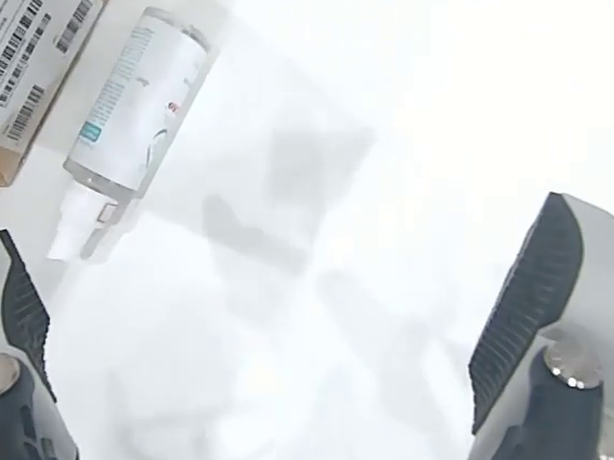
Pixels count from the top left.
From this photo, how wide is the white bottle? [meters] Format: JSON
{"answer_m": 0.042}
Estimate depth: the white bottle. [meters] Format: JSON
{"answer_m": 0.267}
